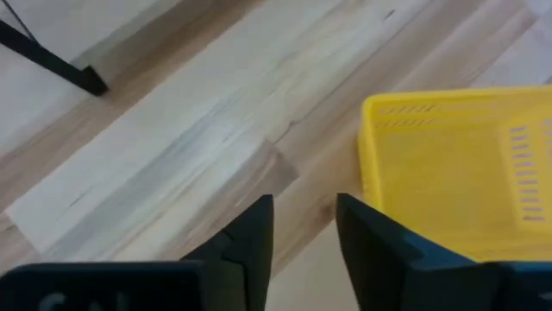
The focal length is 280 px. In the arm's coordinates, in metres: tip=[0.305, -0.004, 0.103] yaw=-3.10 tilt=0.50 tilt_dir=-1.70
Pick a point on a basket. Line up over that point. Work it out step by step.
Basket: pixel (457, 164)
Where the gripper would land: (279, 203)
Offset right in the image ≈ 0.150 m
Offset up in the image ≈ 0.031 m
Image right, in the arm's axes = (cos(yaw), sin(yaw)) = (cos(-3.10), sin(-3.10)) = (-0.999, -0.042)
Image up, in the arm's axes = (-sin(yaw), cos(yaw)) = (0.042, -0.999)
Move = offset right × image right + offset up × image up = 0.150 × (-0.999, -0.042) + 0.031 × (0.042, -0.999) = (-0.149, -0.037) m
New position = tip + move = (0.305, -0.004) + (-0.149, -0.037) = (0.156, -0.041) m
Distance to move = √((-0.149)² + (-0.037)²) = 0.154 m
Already lined up (within 0.02 m)? 0.154 ≥ 0.02, so no
